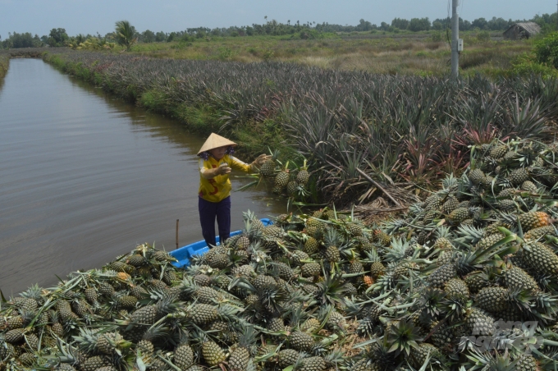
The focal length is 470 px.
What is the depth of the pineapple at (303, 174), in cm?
474.2
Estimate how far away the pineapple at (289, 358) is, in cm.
265.8
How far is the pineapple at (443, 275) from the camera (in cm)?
251.2
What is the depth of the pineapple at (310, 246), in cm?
361.3
